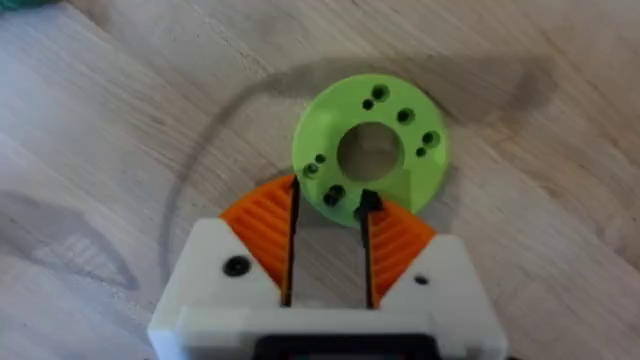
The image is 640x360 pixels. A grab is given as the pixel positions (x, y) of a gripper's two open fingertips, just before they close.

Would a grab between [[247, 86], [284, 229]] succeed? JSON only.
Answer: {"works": false, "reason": "misses"}

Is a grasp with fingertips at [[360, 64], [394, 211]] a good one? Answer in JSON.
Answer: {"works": true}

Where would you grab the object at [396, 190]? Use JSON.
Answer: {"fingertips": [[353, 62], [376, 207]]}

